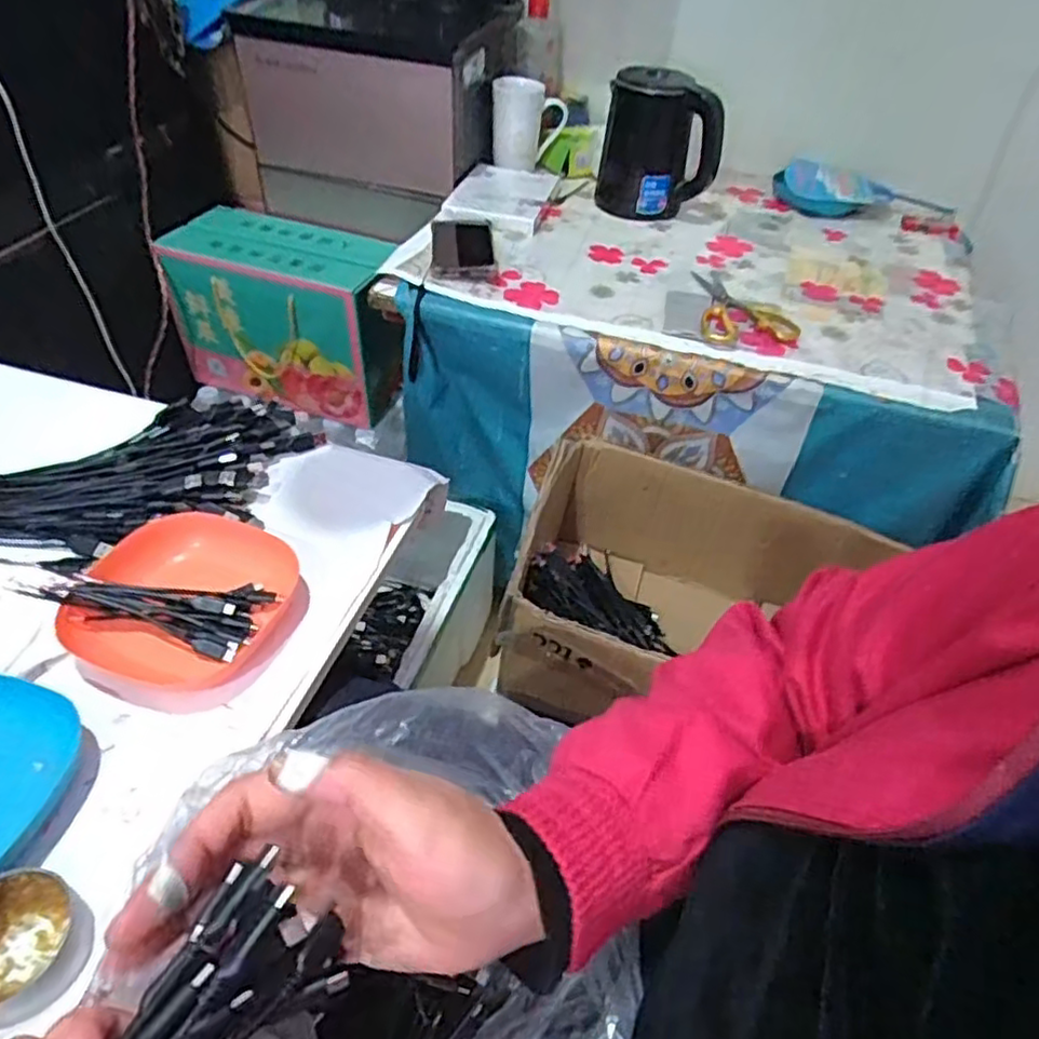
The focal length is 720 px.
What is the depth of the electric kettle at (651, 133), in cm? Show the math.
Opposite edges: (656, 66), (656, 220)
Real span parallel to the image plane ≈ 21.5 cm
Apparent span = 220 - 66 = 154 px
Distance from the camera = focal length · real span / apparent span = 720 · 21.5 / 154 = 100.5 cm
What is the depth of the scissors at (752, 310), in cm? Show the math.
Opposite edges: (691, 274), (800, 334)
Real span parallel to the image plane ≈ 14.9 cm
Apparent span = √((800 - 691)² + (334 - 274)²) = 124 px
Distance from the camera = focal length · real span / apparent span = 720 · 14.9 / 124 = 86.5 cm
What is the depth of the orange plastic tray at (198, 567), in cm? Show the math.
Opposite edges: (60, 608), (295, 608)
Real span parallel to the image plane ≈ 16.8 cm
Apparent span = 295 - 60 = 235 px
Distance from the camera = focal length · real span / apparent span = 720 · 16.8 / 235 = 51.5 cm
